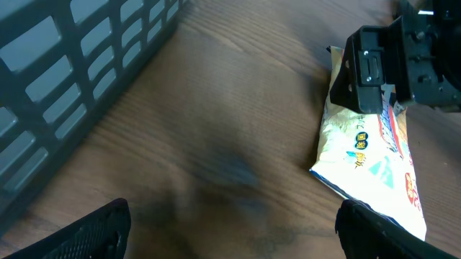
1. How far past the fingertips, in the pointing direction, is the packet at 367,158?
About 10.2 cm.
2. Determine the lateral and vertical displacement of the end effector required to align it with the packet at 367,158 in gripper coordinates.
You'd move 12.0 cm right and 4.0 cm down.
